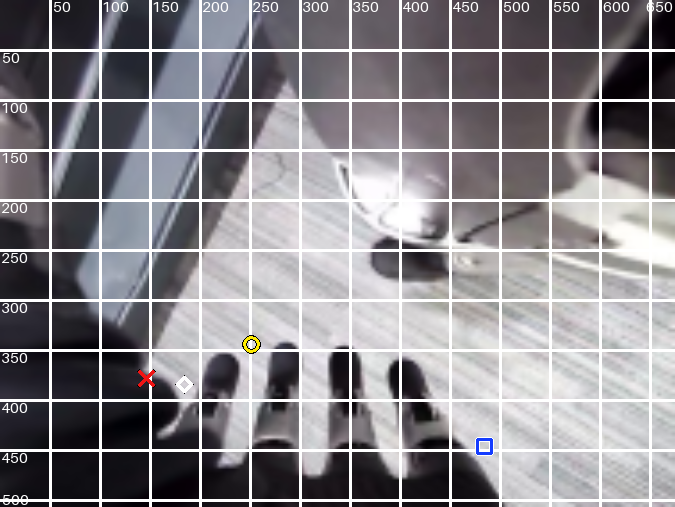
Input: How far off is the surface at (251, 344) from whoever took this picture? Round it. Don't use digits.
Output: twenty-five inches
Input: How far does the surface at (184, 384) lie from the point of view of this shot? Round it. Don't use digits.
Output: twenty-six inches
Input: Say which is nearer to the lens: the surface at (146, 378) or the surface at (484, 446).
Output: the surface at (146, 378)
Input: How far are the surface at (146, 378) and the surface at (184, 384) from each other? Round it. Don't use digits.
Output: twenty-six inches
